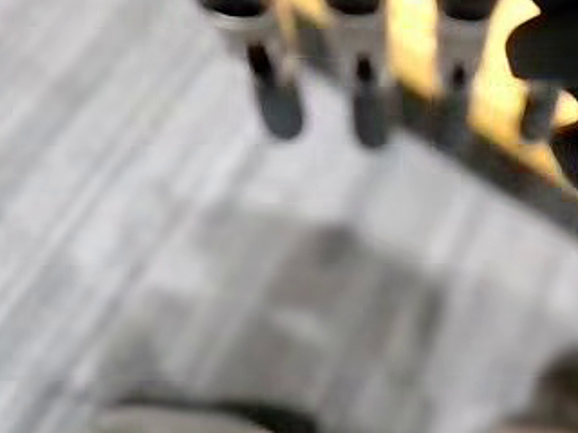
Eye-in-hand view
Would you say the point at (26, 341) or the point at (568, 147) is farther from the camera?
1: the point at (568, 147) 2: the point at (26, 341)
2
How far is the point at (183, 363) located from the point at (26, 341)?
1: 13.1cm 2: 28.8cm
1
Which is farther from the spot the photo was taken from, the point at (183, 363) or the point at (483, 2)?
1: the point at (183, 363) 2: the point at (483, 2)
1
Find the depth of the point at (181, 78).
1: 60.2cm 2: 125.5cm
1
